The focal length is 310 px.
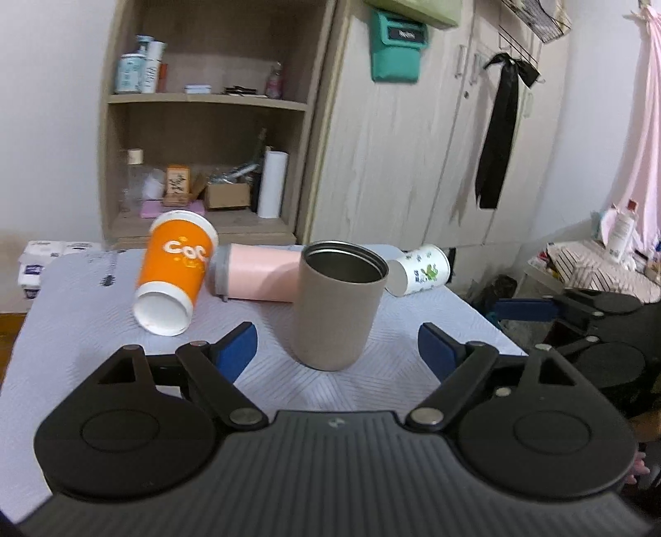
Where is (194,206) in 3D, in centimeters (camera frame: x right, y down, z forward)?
(-39.2, -14.0, 79.6)

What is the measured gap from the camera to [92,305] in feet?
0.899

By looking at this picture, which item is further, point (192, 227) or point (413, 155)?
point (413, 155)

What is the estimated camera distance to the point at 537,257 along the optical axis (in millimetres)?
1032

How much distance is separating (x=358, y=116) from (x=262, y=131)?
1.223 ft

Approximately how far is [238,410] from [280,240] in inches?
28.93

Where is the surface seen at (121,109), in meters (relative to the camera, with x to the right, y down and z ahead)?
(-0.548, -0.378, 0.587)

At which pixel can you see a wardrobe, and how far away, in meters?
(413, 144), 0.782 meters

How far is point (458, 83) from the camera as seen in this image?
742mm

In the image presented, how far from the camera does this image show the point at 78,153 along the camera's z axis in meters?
0.718

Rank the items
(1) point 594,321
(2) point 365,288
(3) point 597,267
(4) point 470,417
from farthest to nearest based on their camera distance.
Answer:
(3) point 597,267
(2) point 365,288
(1) point 594,321
(4) point 470,417

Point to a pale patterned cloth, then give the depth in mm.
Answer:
(82, 330), 237 mm

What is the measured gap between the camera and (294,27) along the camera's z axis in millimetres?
734

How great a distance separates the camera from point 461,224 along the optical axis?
40.65 inches

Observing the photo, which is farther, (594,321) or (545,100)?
(545,100)

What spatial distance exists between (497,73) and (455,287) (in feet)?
2.783

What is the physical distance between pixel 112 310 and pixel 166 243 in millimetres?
105

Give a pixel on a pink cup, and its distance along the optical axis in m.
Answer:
(259,270), 0.339 m

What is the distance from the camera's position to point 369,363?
1.009 ft

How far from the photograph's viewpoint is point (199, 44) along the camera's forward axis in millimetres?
698

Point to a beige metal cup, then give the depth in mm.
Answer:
(337, 305), 244 mm

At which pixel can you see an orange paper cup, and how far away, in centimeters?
(174,277), 27.0 centimeters
